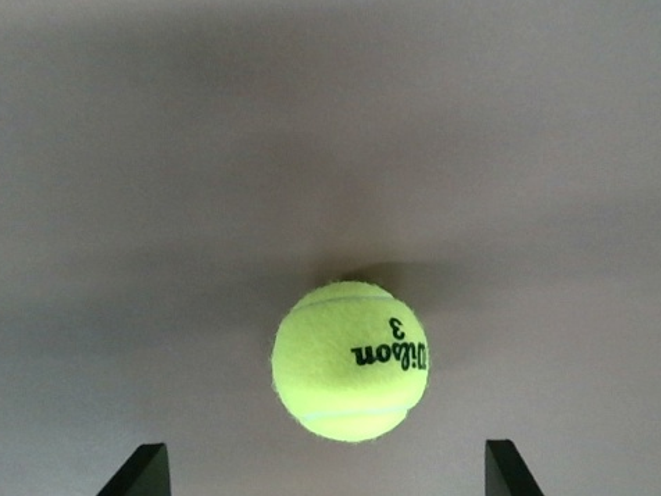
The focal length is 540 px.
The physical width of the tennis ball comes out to 6 centimeters.
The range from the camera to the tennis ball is 20 centimeters.
